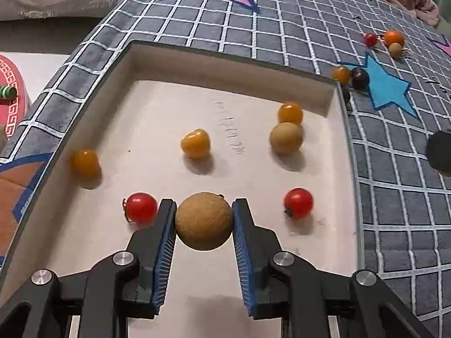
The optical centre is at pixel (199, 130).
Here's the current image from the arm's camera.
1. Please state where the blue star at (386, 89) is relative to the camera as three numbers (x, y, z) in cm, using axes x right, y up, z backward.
(24.1, 6.3, -29.8)
